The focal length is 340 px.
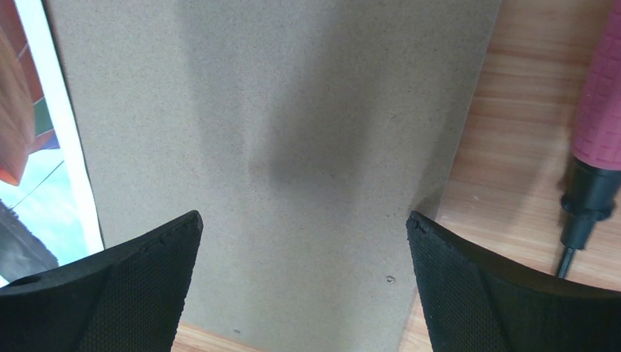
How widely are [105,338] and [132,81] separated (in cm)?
12.3

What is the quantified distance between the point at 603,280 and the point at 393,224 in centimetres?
9.3

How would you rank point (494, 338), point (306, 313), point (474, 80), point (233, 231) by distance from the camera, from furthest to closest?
point (306, 313) > point (233, 231) > point (474, 80) > point (494, 338)

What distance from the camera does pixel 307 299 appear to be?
0.703ft

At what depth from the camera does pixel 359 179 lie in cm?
15.5

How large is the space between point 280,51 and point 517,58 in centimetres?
8.5

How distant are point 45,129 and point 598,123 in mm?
270

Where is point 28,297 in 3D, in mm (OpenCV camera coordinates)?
(-51, 22, 62)

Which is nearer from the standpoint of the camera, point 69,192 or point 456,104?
point 456,104

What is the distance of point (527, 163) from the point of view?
130 millimetres

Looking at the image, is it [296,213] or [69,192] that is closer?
[296,213]

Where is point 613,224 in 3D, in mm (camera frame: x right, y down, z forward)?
(120, 19, 131)

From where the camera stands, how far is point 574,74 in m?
0.109

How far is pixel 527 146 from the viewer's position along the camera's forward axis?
4.97 inches

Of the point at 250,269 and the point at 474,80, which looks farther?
the point at 250,269

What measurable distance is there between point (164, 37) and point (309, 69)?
0.216 feet

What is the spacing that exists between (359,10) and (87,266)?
0.369 ft

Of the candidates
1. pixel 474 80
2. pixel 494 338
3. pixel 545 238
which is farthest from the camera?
pixel 545 238

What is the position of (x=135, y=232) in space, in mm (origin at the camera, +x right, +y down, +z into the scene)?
(-121, 39, 238)

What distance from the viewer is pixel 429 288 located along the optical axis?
116mm

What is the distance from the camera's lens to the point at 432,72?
120mm

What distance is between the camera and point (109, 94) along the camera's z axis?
6.86 inches

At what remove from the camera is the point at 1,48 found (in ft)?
0.595
